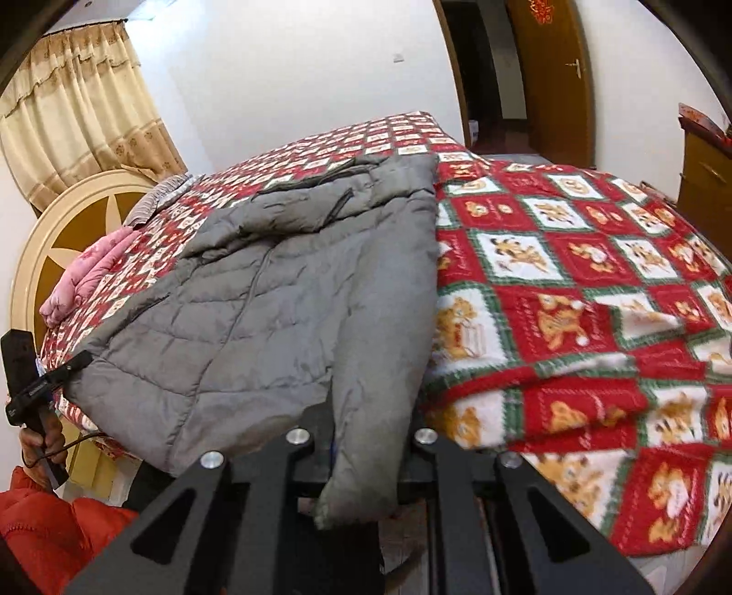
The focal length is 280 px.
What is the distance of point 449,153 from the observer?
543mm

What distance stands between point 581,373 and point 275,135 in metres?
2.687

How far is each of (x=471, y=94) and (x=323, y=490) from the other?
403.1 cm

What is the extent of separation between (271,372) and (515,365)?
0.526ft

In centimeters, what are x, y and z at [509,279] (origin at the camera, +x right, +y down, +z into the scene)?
(13.1, -2.8, 21.5)

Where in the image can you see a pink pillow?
[90,278]

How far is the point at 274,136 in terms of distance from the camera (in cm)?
209.1

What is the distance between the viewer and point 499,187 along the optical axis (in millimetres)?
335

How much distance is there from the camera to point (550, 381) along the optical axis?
138 millimetres

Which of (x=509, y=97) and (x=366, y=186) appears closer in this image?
(x=366, y=186)

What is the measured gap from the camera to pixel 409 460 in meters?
0.077

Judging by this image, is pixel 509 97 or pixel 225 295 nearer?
pixel 225 295

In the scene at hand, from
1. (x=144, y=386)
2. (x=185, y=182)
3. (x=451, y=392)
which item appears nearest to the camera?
(x=451, y=392)

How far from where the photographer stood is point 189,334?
0.792 ft

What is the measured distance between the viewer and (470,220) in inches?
11.38

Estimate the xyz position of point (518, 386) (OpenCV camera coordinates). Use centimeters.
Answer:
(9.6, 4.4, 14.4)

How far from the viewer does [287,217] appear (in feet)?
1.051

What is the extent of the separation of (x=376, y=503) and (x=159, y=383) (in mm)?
231
